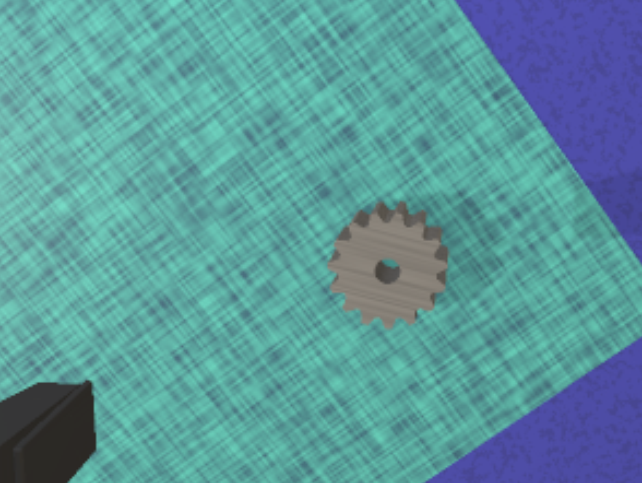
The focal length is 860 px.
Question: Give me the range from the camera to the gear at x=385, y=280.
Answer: Around 24.6 centimeters

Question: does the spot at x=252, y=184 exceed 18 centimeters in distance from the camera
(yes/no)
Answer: Yes

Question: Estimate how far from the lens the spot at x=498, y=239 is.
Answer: Around 25.3 centimeters

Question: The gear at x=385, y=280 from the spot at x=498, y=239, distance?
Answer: Around 3.7 centimeters

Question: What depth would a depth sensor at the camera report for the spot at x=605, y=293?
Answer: Around 25.1 centimeters

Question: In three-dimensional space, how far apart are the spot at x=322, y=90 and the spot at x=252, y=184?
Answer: Around 3.5 centimeters

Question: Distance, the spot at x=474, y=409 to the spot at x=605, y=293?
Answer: Around 5.4 centimeters

